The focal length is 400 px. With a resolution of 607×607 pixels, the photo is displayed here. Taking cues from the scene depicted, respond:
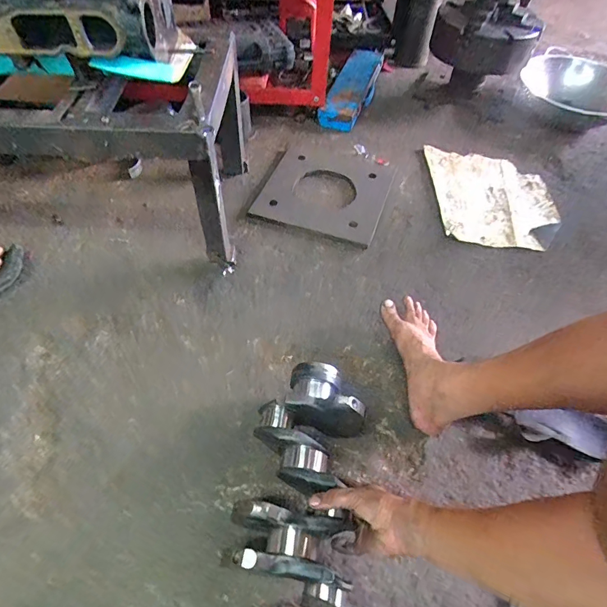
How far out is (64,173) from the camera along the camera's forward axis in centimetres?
106.1

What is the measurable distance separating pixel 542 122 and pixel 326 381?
1126mm

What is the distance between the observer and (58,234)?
914 millimetres

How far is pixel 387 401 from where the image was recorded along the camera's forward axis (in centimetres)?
71.4

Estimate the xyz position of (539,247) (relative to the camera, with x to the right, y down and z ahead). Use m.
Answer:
(0.583, -0.139, 0.998)

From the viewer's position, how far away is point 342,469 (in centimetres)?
64.0

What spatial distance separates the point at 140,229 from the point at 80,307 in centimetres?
23.0

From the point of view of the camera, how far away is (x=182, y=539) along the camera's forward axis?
584 mm

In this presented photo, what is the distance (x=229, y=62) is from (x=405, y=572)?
3.102 ft

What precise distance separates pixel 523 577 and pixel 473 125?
1.296m

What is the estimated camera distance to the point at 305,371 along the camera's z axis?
2.038 ft

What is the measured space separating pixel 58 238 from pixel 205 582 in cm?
75.9

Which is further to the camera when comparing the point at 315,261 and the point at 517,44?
the point at 517,44

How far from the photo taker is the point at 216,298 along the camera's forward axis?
2.721ft

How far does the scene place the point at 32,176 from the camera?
41.12 inches

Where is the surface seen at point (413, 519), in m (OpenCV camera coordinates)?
(0.124, 0.244, 0.458)

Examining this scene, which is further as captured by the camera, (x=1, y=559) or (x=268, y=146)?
(x=268, y=146)

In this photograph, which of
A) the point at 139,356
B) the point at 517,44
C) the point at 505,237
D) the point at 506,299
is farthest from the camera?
the point at 517,44

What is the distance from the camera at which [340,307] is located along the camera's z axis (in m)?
0.836

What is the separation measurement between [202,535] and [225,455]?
0.376 ft

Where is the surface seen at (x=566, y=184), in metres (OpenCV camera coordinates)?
(0.760, -0.343, 1.169)

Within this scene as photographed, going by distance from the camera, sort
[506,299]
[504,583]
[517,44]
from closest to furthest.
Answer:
1. [504,583]
2. [506,299]
3. [517,44]

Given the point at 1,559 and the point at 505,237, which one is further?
the point at 505,237
